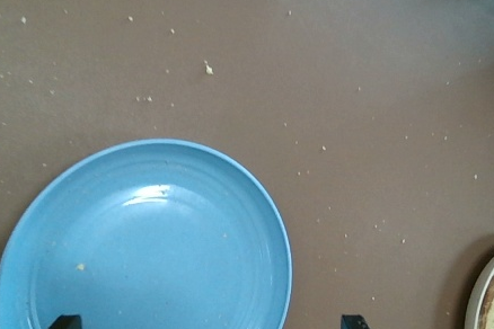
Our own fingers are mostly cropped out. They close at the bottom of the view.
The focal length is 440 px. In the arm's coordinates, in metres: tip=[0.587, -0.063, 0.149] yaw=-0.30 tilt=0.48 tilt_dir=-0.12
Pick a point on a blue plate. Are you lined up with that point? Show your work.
Blue plate: pixel (155, 239)
Spot straight below the gripper: (127, 252)
Gap right in the image: about 0.020 m
Gap up in the image: about 0.007 m
Image right, in the arm's axes = (cos(yaw), sin(yaw)) = (cos(-0.30), sin(-0.30)) = (0.955, -0.296)
Image up, in the arm's axes = (-sin(yaw), cos(yaw)) = (0.296, 0.955)
Move = gap right * image right + gap up * image up = 0.020 * (0.955, -0.296) + 0.007 * (0.296, 0.955) = (0.021, 0.001) m
New position = tip + move = (0.587, -0.063) + (0.021, 0.001) = (0.608, -0.062) m
Distance to move = sqrt(0.021^2 + 0.001^2) = 0.021 m
Lined up (within 0.02 m)? 0.021 >= 0.02, so no
